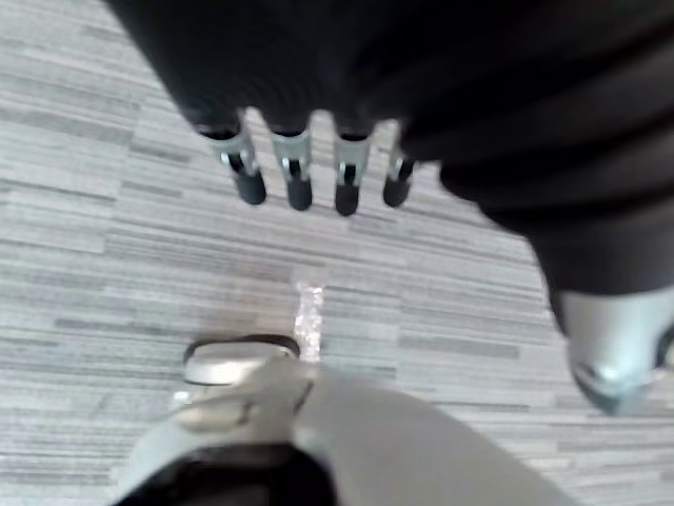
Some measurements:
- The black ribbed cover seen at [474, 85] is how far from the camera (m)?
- about 0.058 m
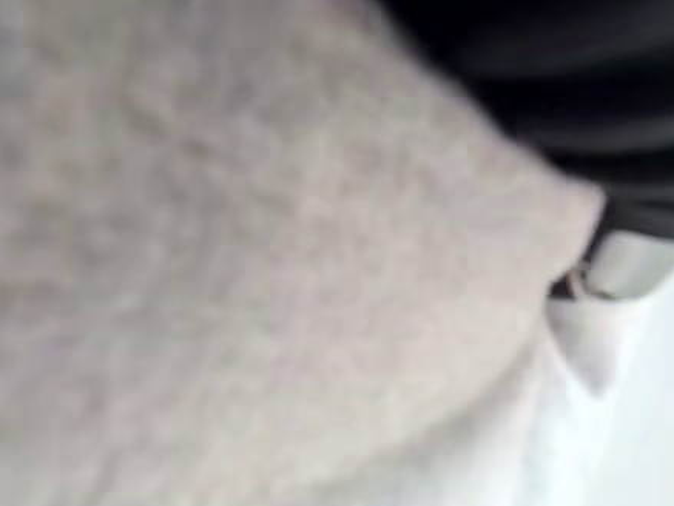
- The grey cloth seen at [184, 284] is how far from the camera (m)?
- about 0.060 m
